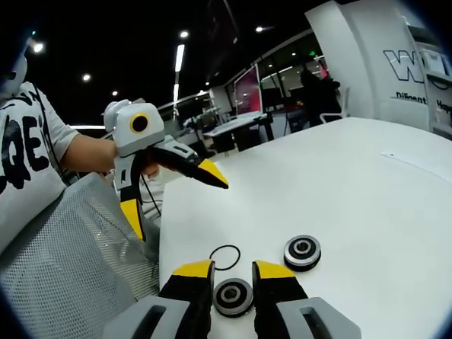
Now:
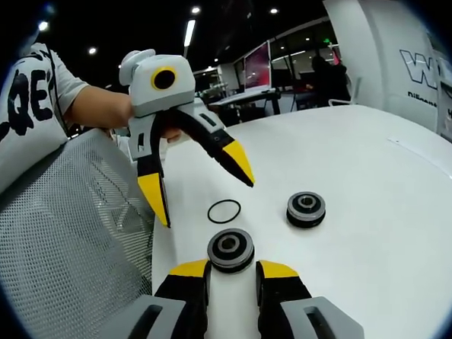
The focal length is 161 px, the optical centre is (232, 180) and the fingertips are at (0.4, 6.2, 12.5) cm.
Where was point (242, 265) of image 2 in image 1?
[243, 311]
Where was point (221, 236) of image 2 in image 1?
[223, 286]
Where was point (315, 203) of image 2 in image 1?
[310, 247]
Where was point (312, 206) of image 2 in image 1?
[307, 250]
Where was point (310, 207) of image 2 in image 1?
[306, 252]
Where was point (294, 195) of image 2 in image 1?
[290, 240]
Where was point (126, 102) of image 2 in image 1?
[111, 146]
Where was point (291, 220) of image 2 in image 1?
[288, 265]
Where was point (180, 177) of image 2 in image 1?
[179, 217]
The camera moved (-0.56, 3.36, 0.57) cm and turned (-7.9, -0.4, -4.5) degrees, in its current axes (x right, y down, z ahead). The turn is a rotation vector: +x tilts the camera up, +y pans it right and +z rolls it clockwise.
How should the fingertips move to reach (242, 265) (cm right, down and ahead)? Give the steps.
Match in image 1: (243, 311)
Lens distortion: too large to triangulate
Depth by eye: about 12.2 cm
Right of the camera: about 0.8 cm
Down from the camera: about 7.1 cm
Offset = (right, down, depth) - fingertips = (0.8, 7.1, 12.2) - (0.4, 6.2, 12.5) = (0.4, 0.9, -0.3) cm
If I closed now, would that point be between the fingertips? yes
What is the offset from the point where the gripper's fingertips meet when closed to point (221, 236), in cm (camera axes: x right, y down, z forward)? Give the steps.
Match in image 1: (223, 286)
Lens distortion: too large to triangulate
Depth by eye: about 14.5 cm
Right of the camera: about -1.1 cm
Down from the camera: about 5.3 cm
Offset = (right, down, depth) - fingertips = (-1.1, 5.3, 14.5) - (0.4, 6.2, 12.5) = (-1.5, -0.9, 2.0) cm
If I closed now, would that point be between the fingertips? no
